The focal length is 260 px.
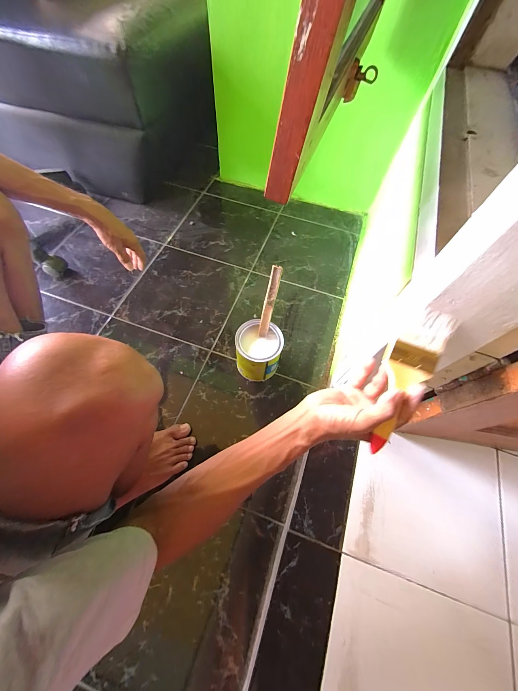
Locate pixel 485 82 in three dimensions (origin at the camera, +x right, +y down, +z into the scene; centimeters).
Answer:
(45.0, -52.3, 51.2)

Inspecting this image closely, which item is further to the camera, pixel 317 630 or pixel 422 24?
pixel 422 24

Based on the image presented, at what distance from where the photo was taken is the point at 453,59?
542mm

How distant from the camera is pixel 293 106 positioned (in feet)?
0.715

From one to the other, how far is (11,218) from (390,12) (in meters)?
0.881

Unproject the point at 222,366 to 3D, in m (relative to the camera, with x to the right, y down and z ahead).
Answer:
(-0.093, 0.054, 0.659)

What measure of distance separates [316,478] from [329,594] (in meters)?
0.178

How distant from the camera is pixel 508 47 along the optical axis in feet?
1.640

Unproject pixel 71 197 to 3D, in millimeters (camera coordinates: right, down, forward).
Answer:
(-316, -249, 434)

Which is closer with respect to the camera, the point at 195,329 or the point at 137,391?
the point at 137,391

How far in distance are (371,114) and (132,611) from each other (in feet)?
3.754

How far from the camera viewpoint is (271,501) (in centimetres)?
52.3

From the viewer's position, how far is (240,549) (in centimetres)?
49.2

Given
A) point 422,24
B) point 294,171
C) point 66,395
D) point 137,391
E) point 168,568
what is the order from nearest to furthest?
1. point 66,395
2. point 137,391
3. point 294,171
4. point 168,568
5. point 422,24

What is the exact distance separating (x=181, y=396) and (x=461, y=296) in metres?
0.556

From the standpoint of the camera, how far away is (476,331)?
299mm

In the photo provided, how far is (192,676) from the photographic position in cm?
40.8

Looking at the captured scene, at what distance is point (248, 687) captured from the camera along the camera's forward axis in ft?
1.312

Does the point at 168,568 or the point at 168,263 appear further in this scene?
the point at 168,263

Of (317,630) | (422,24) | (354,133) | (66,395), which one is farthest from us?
(354,133)

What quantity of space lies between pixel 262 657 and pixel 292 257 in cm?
90.9

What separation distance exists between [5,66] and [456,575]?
155.8 cm

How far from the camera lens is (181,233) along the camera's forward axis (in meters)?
0.879
